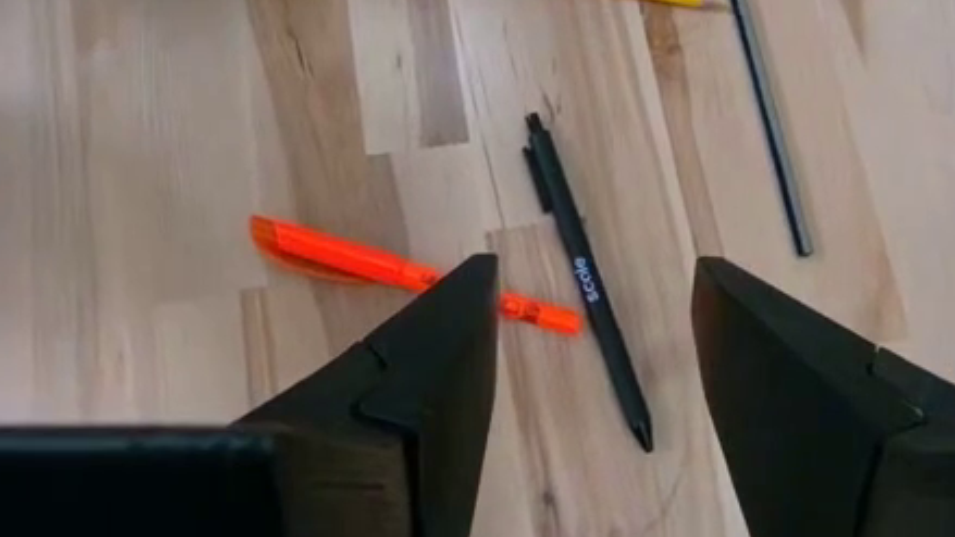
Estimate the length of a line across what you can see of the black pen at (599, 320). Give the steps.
Actual size ≈ 14.7 cm
Endpoints: (526, 116), (647, 451)
Apparent size = sqrt((647 - 526)^2 + (451 - 116)^2) = 356 px
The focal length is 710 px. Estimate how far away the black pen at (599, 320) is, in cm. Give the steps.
Depth = focal length * actual size / apparent size = 710 * 14.7 / 356 = 29.3 cm
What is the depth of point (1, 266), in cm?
27.2
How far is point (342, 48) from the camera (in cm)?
30.9
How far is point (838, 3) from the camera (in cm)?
34.6
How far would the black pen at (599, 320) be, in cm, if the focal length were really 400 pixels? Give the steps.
Depth = focal length * actual size / apparent size = 400 * 14.7 / 356 = 16.5 cm
